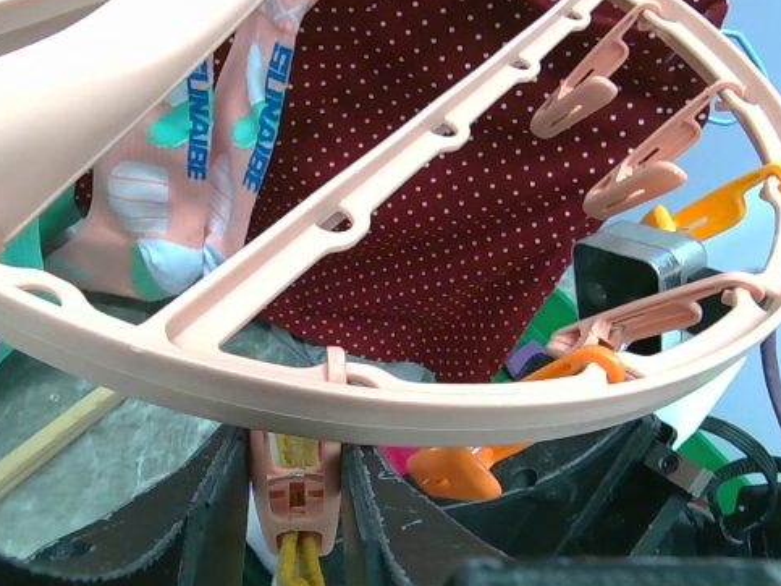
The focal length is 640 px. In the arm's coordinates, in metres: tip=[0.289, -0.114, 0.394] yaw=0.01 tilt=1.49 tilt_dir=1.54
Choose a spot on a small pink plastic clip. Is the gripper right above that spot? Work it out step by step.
Small pink plastic clip: pixel (295, 502)
Spot straight below the gripper: (299, 435)
Error right in the image ≈ -0.003 m
Error up in the image ≈ -0.019 m
Image right, in the arm's axes = (cos(yaw), sin(yaw)) = (cos(0.01), sin(0.01)) = (1.000, 0.010)
Image up, in the arm's axes = (-sin(yaw), cos(yaw)) = (-0.010, 1.000)
Move = error right * image right + error up * image up = -0.003 * (1.000, 0.010) + (-0.019) * (-0.010, 1.000) = (-0.003, -0.019) m
Goal = tip + move = (0.289, -0.114) + (-0.003, -0.019) = (0.286, -0.133) m
Length of the move = sqrt((-0.003)^2 + (-0.019)^2) = 0.019 m
Lined up (within 0.02 m)? 0.019 < 0.02, so yes
